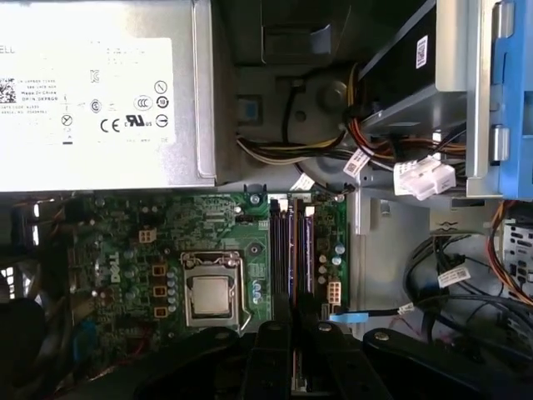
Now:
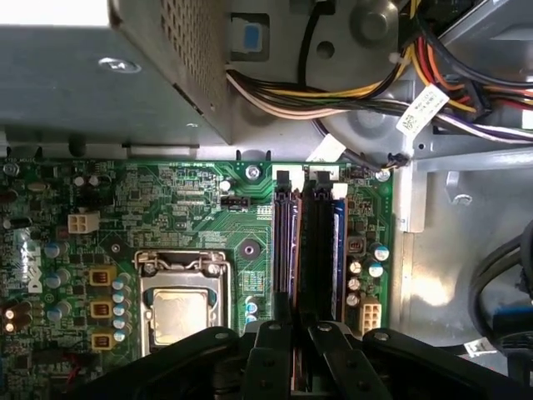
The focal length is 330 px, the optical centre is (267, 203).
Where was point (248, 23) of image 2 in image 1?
[248, 101]
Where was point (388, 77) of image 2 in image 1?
[340, 136]
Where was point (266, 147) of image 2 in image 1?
[263, 182]
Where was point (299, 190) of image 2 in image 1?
[285, 210]
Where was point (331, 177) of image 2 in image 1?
[306, 201]
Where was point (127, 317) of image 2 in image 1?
[176, 296]
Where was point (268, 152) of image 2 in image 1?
[264, 185]
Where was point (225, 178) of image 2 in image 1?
[237, 204]
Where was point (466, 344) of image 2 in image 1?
[400, 307]
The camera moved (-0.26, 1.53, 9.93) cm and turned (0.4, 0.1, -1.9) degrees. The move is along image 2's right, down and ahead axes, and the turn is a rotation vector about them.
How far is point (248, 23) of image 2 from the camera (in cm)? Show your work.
Same point in image 1: (248, 101)
Lens distortion: small
Without the rotation = (248, 101) rotated by (-0.4, -0.1, 1.9) degrees = (251, 103)
Parallax in y = 103 − 23 = 80 px
Pixels from centre = 103 − 203 = -100 px
Depth = (focal length × move down − pixels from centre × move ahead) ÷ parallax = (330 × 1.53 − (-100) × 9.93) ÷ 80 = (504.9 − (-993)) ÷ 80 = 1497.9 ÷ 80 = 18.7 cm
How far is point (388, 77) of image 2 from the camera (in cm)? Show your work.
Same point in image 1: (340, 136)
Lens distortion: small
Without the rotation = (340, 136) rotated by (-0.4, -0.1, 1.9) degrees = (341, 141)
Parallax in y = 141 − 77 = 64 px
Pixels from centre = 141 − 203 = -62 px
Depth = (focal length × move down − pixels from centre × move ahead) ÷ parallax = (330 × 1.53 − (-62) × 9.93) ÷ 64 = (504.9 − (-615.66)) ÷ 64 = 1120.56 ÷ 64 = 17.5 cm
